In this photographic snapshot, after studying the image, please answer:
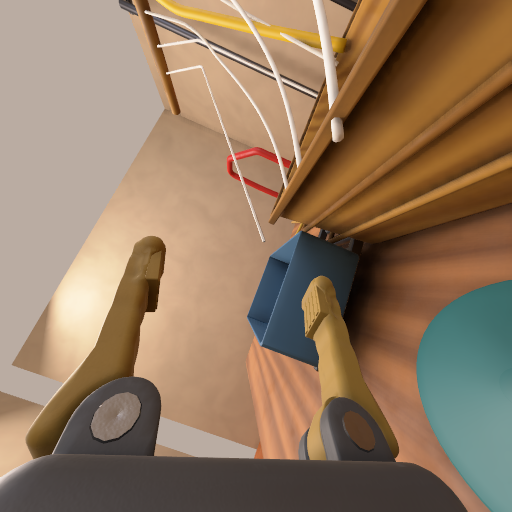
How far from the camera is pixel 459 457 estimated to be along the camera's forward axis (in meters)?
0.11

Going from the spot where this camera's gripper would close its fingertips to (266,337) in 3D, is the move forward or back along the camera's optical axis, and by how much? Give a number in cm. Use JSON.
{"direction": "forward", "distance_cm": 9.2}

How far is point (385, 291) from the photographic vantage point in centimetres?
23.1

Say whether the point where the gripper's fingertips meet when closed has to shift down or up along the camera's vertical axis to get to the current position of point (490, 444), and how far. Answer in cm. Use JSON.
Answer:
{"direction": "down", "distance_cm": 8.8}

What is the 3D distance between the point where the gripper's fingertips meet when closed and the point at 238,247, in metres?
2.19

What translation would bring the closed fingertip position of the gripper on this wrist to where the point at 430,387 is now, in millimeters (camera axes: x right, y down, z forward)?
(138, 83, 2)

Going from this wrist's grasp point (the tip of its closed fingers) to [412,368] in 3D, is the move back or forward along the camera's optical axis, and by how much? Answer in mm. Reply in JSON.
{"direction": "forward", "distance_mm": 34}

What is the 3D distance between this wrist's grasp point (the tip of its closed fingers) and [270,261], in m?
0.33

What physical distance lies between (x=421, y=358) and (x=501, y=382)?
5.0 cm

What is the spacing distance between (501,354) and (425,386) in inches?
2.16

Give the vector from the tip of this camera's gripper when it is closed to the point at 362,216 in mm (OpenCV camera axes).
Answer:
(128, -57, 74)

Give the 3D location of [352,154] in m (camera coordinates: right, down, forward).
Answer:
(0.069, -0.073, 0.136)

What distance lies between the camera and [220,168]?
2451mm

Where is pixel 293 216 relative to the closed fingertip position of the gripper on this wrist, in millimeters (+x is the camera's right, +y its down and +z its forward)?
(62, -67, 123)

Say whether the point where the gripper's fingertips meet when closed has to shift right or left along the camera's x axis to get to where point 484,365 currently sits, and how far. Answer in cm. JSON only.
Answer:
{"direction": "right", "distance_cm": 14.7}

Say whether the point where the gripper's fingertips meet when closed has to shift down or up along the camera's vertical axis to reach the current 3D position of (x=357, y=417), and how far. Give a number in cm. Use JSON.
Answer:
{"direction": "down", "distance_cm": 3.6}

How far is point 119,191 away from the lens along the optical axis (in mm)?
2241

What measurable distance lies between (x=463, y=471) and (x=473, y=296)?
0.10m

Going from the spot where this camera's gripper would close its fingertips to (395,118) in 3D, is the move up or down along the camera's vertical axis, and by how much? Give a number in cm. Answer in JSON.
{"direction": "up", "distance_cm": 9.0}

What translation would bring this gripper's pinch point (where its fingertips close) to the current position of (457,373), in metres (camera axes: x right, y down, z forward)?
(0.143, 0.064, -0.011)
